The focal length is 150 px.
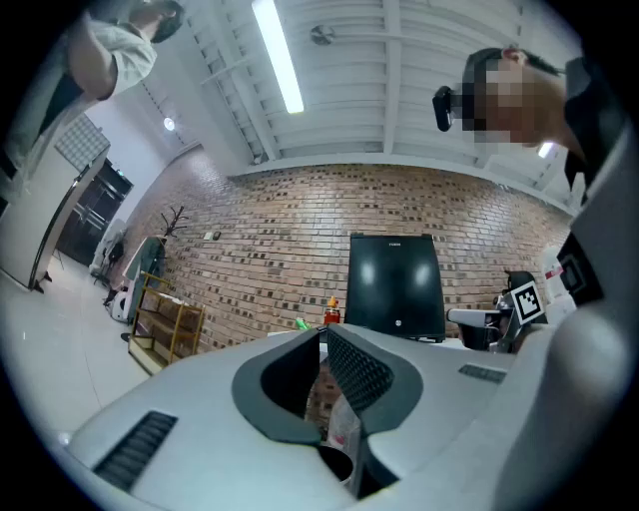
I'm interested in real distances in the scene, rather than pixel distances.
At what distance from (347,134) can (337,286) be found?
187.3 cm

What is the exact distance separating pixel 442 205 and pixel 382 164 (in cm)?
79.5

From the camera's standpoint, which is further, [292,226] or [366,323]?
[292,226]

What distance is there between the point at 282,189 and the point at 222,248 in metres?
0.871

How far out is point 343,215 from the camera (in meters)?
1.256

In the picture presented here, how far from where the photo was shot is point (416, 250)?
0.616 meters

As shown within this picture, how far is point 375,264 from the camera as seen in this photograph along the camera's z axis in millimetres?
632

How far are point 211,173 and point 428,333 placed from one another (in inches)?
131.24

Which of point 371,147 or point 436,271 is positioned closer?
point 436,271

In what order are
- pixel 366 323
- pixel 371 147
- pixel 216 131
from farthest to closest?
1. pixel 371 147
2. pixel 216 131
3. pixel 366 323

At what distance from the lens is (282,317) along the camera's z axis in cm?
96.8

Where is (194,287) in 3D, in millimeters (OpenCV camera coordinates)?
(-1206, 319, 1165)

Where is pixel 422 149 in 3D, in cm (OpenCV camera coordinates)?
(137.2, -142.6, 155.9)

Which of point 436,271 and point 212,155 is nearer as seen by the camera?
point 436,271

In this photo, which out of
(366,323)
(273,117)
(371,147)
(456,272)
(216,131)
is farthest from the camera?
(371,147)

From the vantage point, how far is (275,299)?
1.029 metres

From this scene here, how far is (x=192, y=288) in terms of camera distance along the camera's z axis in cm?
116.4

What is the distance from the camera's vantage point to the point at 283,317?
96.7cm

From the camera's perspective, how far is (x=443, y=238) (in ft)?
3.355

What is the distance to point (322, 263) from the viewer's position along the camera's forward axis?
109.1 cm

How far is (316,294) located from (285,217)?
0.771m

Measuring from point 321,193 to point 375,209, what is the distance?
540mm

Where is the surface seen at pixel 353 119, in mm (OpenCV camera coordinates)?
(391, -1620, 1422)
